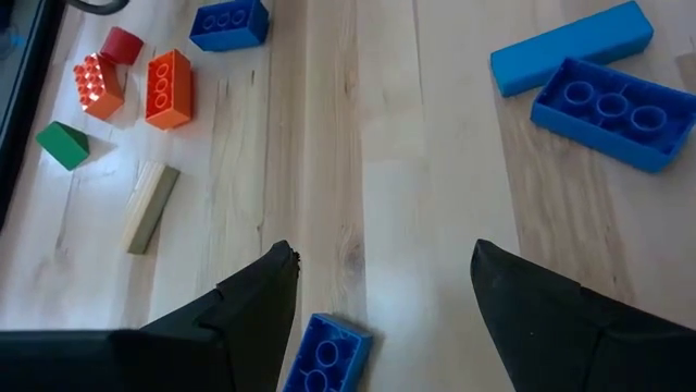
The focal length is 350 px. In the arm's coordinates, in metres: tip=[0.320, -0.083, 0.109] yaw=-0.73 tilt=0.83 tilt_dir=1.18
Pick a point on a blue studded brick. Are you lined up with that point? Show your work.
Blue studded brick: pixel (323, 354)
Spot straight below the gripper: (432, 303)
Gap right in the image: about -0.059 m
Gap up in the image: about -0.026 m
Image right, in the arm's axes = (cos(yaw), sin(yaw)) = (cos(-0.73), sin(-0.73)) = (0.745, -0.667)
Image up, in the arm's axes = (-sin(yaw), cos(yaw)) = (0.667, 0.745)
Move = gap right * image right + gap up * image up = -0.059 * (0.745, -0.667) + (-0.026) * (0.667, 0.745) = (-0.061, 0.020) m
Goal = tip + move = (0.320, -0.083) + (-0.061, 0.020) = (0.259, -0.063) m
Length of the move = sqrt((-0.061)^2 + 0.020^2) = 0.064 m
Lined up (within 0.02 m)? 0.064 >= 0.02, so no
